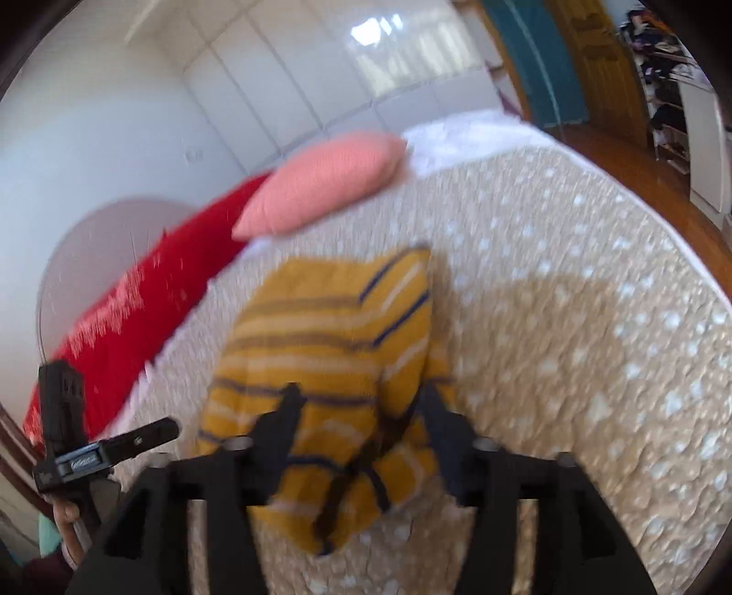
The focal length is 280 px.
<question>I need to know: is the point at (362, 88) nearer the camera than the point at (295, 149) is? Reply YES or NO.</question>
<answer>YES</answer>
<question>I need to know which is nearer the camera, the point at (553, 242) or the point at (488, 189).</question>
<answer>The point at (553, 242)</answer>
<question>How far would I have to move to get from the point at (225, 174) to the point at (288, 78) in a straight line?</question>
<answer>105 centimeters</answer>
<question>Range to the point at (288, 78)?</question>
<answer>167 centimeters</answer>
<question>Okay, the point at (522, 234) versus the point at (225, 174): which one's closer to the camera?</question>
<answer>The point at (522, 234)</answer>
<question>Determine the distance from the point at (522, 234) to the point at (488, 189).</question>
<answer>15 centimeters</answer>
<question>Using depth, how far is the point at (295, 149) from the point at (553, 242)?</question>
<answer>250 centimeters</answer>
